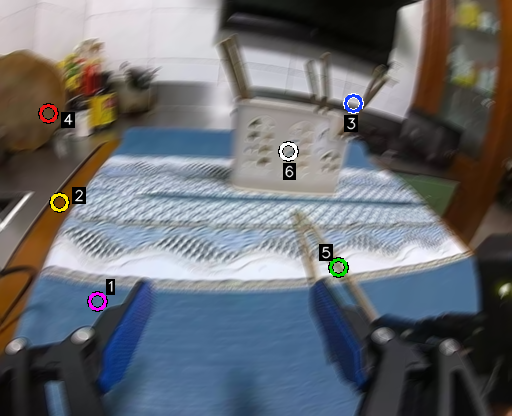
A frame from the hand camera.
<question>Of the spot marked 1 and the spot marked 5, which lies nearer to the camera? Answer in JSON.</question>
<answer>{"value": "spot marked 1"}</answer>
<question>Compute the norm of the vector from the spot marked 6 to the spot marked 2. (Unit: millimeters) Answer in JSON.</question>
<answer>{"value_mm": 381}</answer>
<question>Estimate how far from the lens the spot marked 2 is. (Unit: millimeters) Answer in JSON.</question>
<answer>{"value_mm": 327}</answer>
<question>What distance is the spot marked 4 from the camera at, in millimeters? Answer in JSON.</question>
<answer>{"value_mm": 476}</answer>
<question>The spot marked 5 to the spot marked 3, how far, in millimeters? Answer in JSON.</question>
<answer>{"value_mm": 1233}</answer>
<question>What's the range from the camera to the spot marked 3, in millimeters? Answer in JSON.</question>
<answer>{"value_mm": 1251}</answer>
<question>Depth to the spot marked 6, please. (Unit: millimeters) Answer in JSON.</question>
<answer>{"value_mm": 384}</answer>
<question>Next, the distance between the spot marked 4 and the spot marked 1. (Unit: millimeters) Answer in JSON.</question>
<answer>{"value_mm": 597}</answer>
